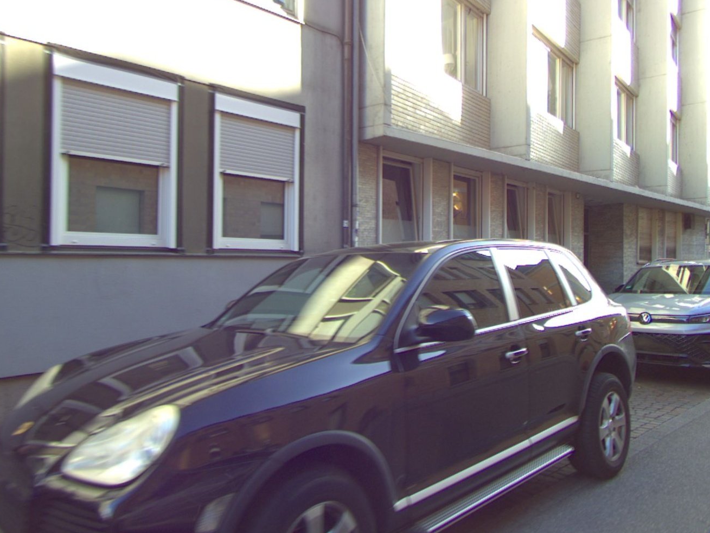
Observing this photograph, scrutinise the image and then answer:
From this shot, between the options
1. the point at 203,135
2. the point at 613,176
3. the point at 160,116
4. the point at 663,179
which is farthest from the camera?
the point at 663,179

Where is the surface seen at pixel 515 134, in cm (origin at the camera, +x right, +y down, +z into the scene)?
(273, -218, 946)

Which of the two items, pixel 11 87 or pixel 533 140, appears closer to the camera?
pixel 11 87

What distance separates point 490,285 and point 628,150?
467 inches

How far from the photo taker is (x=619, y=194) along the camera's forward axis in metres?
13.6

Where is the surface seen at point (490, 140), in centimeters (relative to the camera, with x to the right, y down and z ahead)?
(235, -213, 964)

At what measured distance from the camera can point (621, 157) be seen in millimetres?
13065

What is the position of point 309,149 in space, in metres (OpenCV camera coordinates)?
(-0.56, -1.36, 6.45)

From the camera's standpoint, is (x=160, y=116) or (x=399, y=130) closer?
(x=160, y=116)

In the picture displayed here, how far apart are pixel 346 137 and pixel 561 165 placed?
5228 millimetres

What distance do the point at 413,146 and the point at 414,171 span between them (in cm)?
83

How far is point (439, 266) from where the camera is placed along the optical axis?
307cm

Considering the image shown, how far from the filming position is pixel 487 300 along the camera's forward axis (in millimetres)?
3495

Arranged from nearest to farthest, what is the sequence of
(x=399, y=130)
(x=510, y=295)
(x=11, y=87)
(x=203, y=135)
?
(x=510, y=295) → (x=11, y=87) → (x=203, y=135) → (x=399, y=130)

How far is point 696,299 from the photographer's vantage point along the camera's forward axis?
740 cm

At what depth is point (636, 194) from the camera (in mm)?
13609

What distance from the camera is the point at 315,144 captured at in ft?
21.3

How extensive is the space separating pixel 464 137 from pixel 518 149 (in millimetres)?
1200

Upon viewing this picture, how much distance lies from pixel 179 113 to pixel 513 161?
5.82 metres

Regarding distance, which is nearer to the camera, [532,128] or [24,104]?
[24,104]

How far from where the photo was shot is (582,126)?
12190 millimetres

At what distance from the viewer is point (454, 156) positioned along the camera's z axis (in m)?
8.58

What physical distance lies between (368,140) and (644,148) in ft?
35.1
